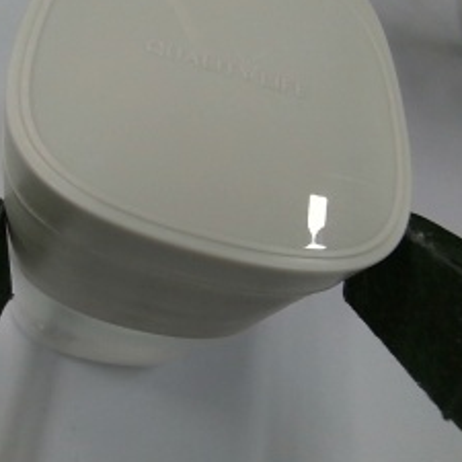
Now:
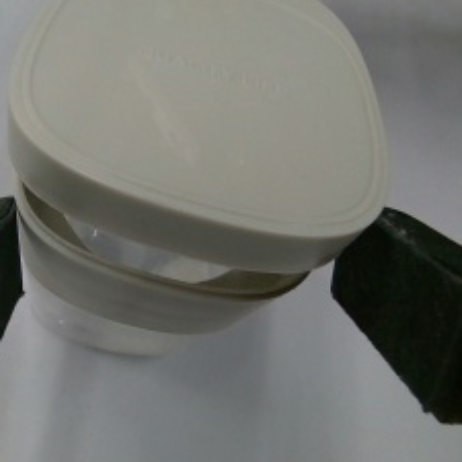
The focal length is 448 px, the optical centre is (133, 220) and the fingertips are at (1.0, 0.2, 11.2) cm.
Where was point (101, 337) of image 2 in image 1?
[90, 345]
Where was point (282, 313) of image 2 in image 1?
[278, 320]
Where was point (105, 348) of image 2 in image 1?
[92, 358]
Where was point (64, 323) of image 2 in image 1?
[46, 329]
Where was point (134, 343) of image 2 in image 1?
[122, 351]
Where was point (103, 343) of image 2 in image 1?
[91, 353]
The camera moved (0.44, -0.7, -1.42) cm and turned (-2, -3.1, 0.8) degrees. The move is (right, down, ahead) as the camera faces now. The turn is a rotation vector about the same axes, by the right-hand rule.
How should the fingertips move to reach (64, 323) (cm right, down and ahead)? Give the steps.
Match in image 1: (46, 329)
Lens distortion: small
Without the rotation = (46, 329) rotated by (2, 3.1, -0.8) degrees = (73, 313)
Shift in y = 313 − 323 = -10 px
Pixels from centre = 313 − 220 = 93 px
Depth = (focal length × move down − pixels from centre × move ahead) ÷ shift = (448 × (-0.7) − 93 × (-1.42)) ÷ (-10) = (-313.6 − (-132.06)) ÷ (-10) = -181.54 ÷ (-10) = 18.2 cm
Right of the camera = (x − centre x) × depth ÷ focal length = (64 − 133) × 18.2 ÷ 448 = -2.8 cm
Down from the camera = (y − centre y) × depth ÷ focal length = (323 − 220) × 18.2 ÷ 448 = 4.2 cm
Offset = (right, down, depth) − fingertips = (-2.8, 4.2, 18.2) − (1.0, 0.2, 11.2) = (-3.8, 4.0, 7.0) cm
Would the fingertips close on that exact spot? no
